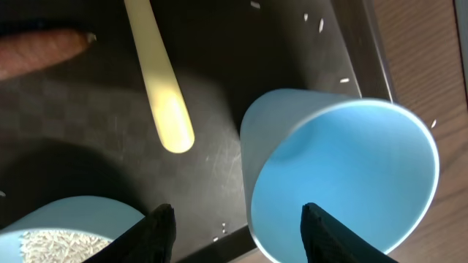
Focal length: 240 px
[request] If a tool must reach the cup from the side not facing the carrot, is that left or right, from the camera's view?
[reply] right
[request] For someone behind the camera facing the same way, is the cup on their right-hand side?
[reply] yes
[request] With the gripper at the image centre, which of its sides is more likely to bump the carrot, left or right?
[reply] left
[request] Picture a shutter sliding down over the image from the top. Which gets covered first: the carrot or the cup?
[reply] the carrot
